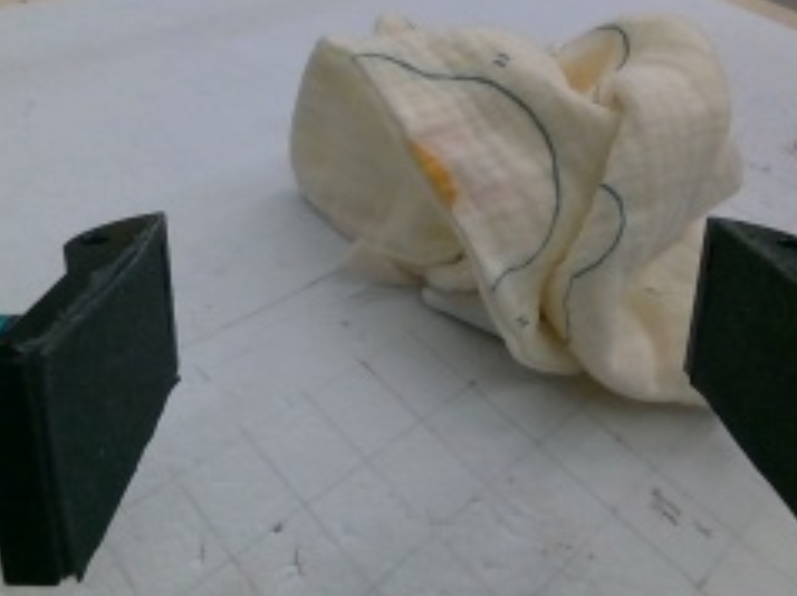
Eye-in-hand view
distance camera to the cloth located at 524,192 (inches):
8
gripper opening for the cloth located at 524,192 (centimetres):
12
